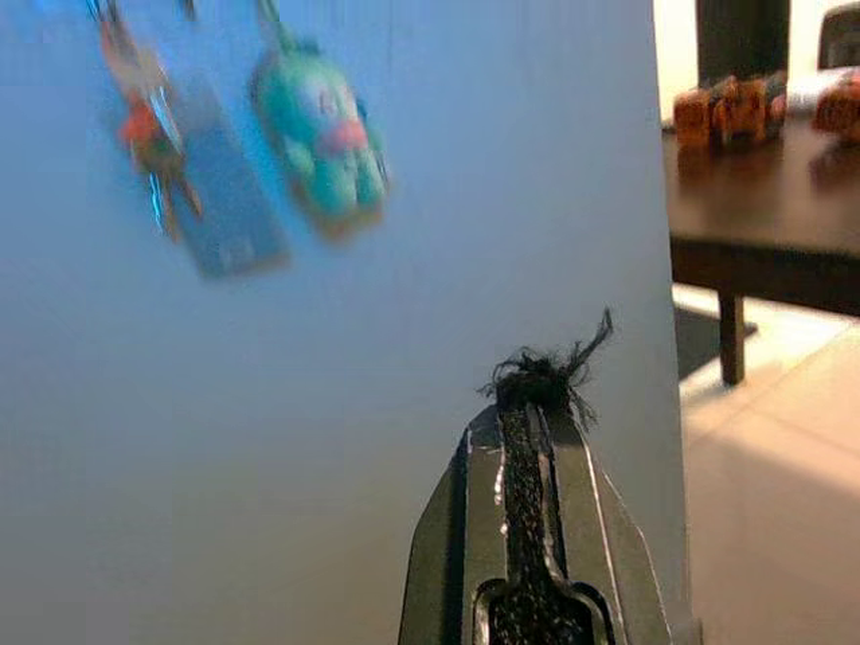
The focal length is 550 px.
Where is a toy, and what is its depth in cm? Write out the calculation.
Position in the image: (329, 131)
Endpoints: (266, 131), (351, 93)
Apparent span = √((351 - 266)² + (131 - 93)²) = 93 px
Actual span ≈ 5.5 cm
Depth = focal length × actual span / apparent span = 550 × 5.5 / 93 = 32.5 cm
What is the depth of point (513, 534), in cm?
7.2
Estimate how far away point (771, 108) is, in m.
0.918
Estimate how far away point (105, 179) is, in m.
0.288
